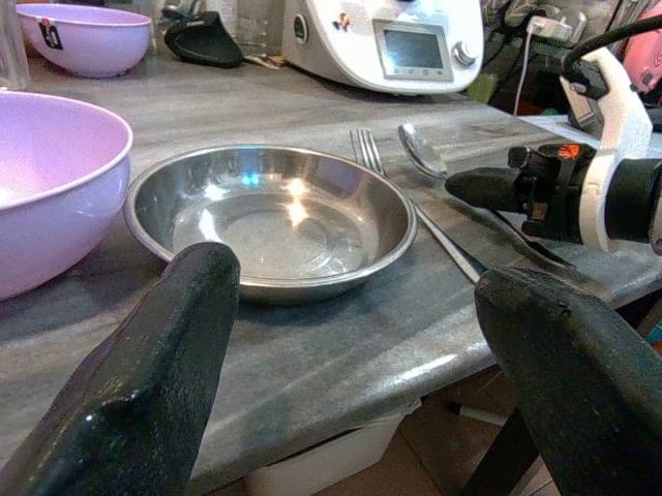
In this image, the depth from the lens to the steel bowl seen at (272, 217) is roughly 27.0 cm.
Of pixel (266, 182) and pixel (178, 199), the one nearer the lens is pixel (178, 199).
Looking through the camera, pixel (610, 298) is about 25.5 cm away.
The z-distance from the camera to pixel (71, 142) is 22.8 cm.
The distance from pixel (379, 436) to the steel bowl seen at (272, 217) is 69.6 cm.
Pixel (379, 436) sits 82.8 cm from the camera.
